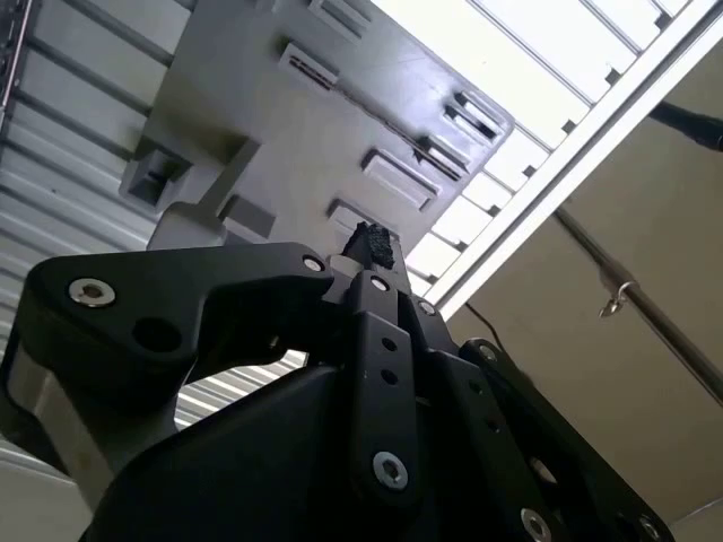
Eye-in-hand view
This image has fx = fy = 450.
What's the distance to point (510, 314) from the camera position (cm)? Around 144.1 cm
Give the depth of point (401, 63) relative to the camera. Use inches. Around 11.4 in
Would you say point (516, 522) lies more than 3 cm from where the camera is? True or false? True
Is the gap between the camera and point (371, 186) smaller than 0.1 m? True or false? False
